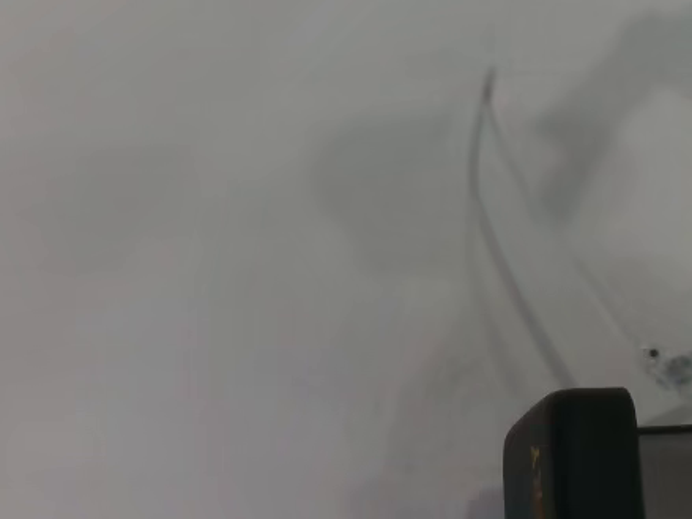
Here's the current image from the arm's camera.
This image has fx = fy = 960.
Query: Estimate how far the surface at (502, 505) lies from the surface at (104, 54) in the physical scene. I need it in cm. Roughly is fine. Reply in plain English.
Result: Around 24cm, point to point.
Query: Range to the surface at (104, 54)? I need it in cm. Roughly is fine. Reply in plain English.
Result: Its depth is about 40cm.
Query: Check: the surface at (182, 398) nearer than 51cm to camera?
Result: yes
